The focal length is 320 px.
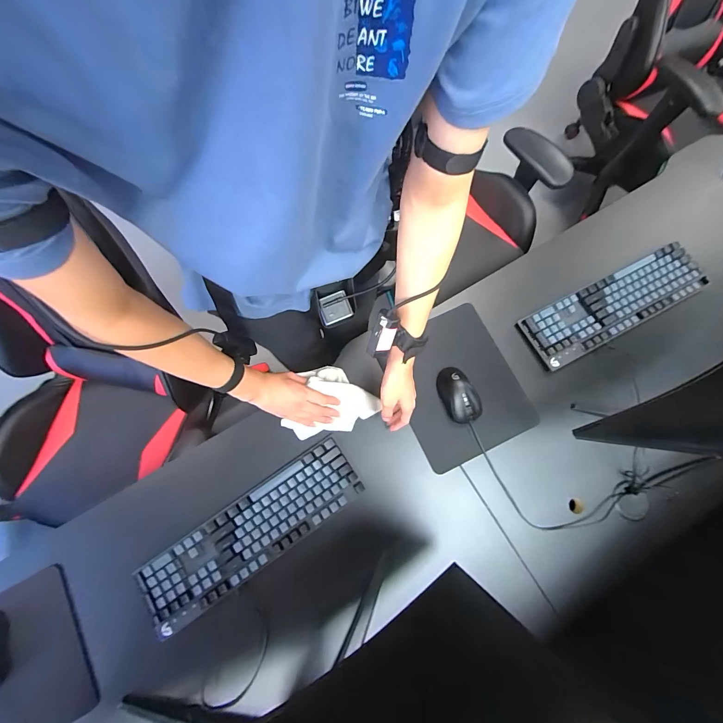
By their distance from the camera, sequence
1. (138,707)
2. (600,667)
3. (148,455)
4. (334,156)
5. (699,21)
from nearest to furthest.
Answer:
(334,156) → (138,707) → (600,667) → (148,455) → (699,21)

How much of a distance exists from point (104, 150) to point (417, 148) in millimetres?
263

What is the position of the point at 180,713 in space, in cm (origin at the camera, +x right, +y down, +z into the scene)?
(-29.6, 57.7, 53.1)

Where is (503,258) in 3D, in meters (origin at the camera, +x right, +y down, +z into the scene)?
(0.486, -0.354, 1.111)

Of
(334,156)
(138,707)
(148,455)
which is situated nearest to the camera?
(334,156)

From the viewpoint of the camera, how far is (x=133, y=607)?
0.67 m

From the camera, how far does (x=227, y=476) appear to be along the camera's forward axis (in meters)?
0.97

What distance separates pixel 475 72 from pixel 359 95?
8.4cm

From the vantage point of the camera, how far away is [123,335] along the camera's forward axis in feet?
1.19

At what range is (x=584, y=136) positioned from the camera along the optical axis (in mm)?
1700

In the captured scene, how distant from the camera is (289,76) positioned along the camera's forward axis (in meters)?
0.20

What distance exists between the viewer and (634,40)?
106.5cm

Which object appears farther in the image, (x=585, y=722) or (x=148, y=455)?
(x=148, y=455)

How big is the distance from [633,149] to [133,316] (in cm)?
159.9

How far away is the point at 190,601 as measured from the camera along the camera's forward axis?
56.8cm

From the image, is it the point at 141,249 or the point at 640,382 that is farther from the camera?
the point at 640,382

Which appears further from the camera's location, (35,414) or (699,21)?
(699,21)

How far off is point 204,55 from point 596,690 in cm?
98.0

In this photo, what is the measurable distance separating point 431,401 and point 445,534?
0.847ft

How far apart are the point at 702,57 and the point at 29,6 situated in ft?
6.24

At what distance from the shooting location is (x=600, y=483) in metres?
0.65

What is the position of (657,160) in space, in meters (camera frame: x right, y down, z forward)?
(1.130, -0.767, 1.240)

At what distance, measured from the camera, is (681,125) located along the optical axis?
114.0cm
